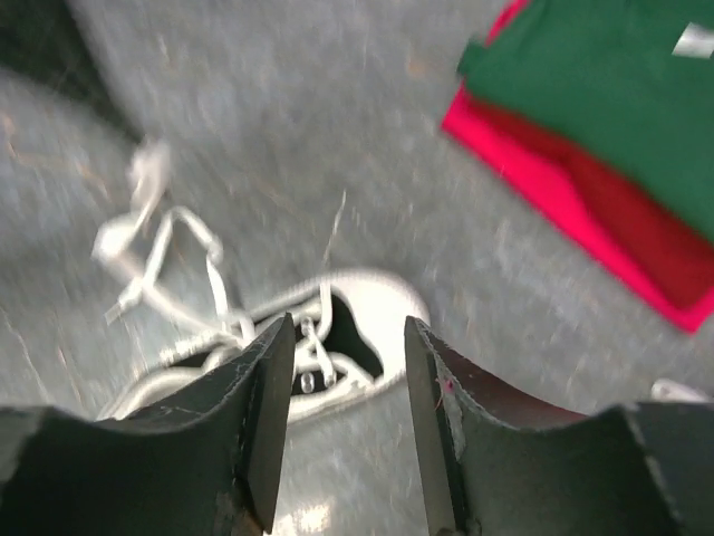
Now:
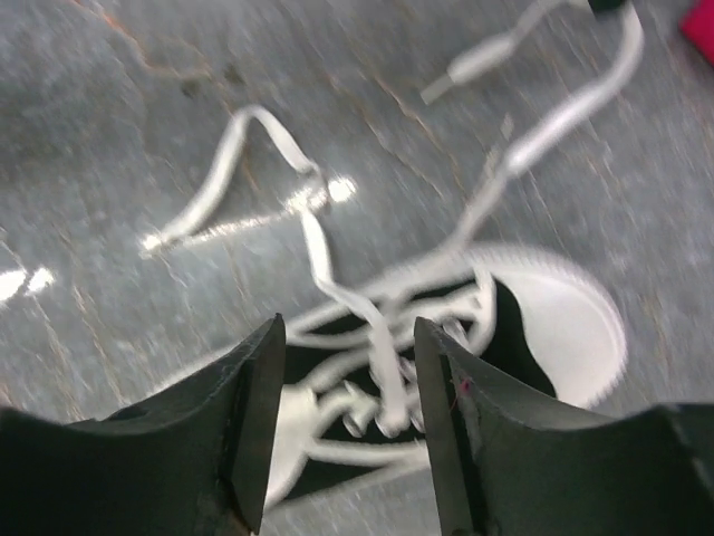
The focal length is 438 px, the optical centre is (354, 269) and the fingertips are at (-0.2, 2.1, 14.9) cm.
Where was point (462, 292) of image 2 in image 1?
[312, 300]
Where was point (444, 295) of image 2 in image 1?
[301, 304]
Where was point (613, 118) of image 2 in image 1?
[411, 183]
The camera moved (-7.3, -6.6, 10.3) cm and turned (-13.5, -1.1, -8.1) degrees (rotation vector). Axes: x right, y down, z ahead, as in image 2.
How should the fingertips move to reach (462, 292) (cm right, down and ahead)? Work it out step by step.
Same point in image 1: (312, 300)
Lens distortion: small
Without the rotation = (312, 300) rotated by (13.5, 1.1, 8.1) degrees = (323, 191)
Disparity in x = 323 - 462 = -139 px
Pixels from centre = 323 - 354 = -31 px
Depth = (focal length * move right - pixels from centre * move ahead) / disparity = (438 * (-7.3) - (-31) * 10.3) / (-139) = (-3197.4 - (-319.3)) / (-139) = -2878.1 / (-139) = 20.7 cm
Right of the camera = (x - centre x) * depth / focal length = (462 - 354) * 20.7 / 438 = 5.1 cm
Down from the camera = (y - centre y) * depth / focal length = (292 - 269) * 20.7 / 438 = 1.1 cm
From the fingertips = (right, down, depth) - fingertips = (5.1, 1.1, 20.7) - (-0.2, 2.1, 14.9) = (5.3, -1.0, 5.8) cm
Would the fingertips close on that exact spot? no
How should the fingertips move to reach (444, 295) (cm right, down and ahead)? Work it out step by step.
Same point in image 1: (301, 304)
Lens distortion: small
Without the rotation = (301, 304) rotated by (13.5, 1.1, 8.1) degrees = (312, 193)
Disparity in x = 312 - 444 = -132 px
Pixels from centre = 312 - 354 = -42 px
Depth = (focal length * move right - pixels from centre * move ahead) / disparity = (438 * (-7.3) - (-42) * 10.3) / (-132) = (-3197.4 - (-432.6)) / (-132) = -2764.8 / (-132) = 20.9 cm
Right of the camera = (x - centre x) * depth / focal length = (444 - 354) * 20.9 / 438 = 4.3 cm
Down from the camera = (y - centre y) * depth / focal length = (295 - 269) * 20.9 / 438 = 1.2 cm
From the fingertips = (right, down, depth) - fingertips = (4.3, 1.2, 20.9) - (-0.2, 2.1, 14.9) = (4.5, -0.9, 6.0) cm
Would the fingertips close on that exact spot? no
